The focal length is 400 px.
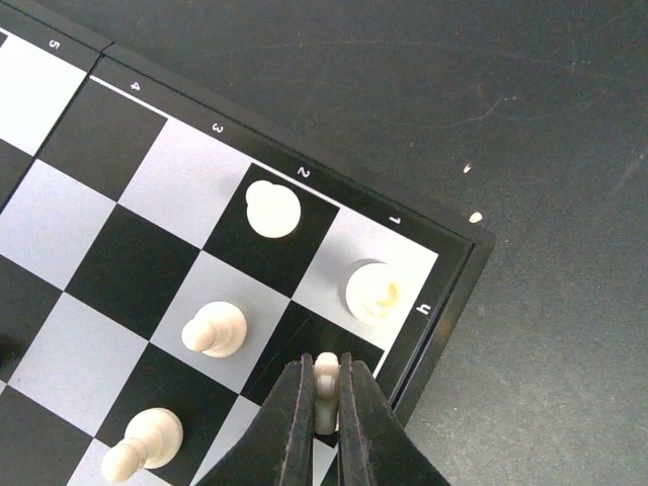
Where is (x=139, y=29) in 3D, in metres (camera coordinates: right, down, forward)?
(-0.071, -0.082, 0.149)

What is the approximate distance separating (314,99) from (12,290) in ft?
0.38

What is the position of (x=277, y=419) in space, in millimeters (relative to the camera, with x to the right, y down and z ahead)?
(-8, 28, 63)

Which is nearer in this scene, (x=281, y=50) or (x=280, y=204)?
(x=280, y=204)

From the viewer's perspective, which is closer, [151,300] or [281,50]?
[151,300]

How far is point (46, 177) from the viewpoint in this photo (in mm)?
126

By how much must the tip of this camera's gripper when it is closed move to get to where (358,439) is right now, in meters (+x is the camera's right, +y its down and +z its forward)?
(0.004, -0.005, -0.038)

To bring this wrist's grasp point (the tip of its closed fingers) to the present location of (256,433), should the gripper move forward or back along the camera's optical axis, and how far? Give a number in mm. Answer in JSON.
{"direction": "back", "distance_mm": 37}

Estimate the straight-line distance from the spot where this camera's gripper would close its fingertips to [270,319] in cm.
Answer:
3.0

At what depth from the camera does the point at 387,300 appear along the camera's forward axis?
0.11 m

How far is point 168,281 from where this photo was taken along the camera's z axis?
0.395ft

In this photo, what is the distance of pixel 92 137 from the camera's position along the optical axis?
0.13 meters

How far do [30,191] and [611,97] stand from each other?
0.20 meters

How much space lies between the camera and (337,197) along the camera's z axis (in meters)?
0.12

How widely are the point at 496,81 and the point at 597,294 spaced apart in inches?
3.23

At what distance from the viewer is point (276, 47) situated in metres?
0.15

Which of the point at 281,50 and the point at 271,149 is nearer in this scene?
the point at 271,149

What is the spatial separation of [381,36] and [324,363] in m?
0.12

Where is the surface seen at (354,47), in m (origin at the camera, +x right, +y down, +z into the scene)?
(0.011, -0.073, 0.146)

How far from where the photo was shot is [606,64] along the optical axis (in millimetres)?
142

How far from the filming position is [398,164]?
14.0cm

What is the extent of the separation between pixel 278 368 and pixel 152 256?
2.03 inches

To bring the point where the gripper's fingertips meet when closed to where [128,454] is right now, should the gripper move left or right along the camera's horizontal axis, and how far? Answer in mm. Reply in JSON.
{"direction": "left", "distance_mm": 48}

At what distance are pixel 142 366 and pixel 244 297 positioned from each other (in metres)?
0.04

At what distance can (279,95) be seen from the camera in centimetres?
14.4
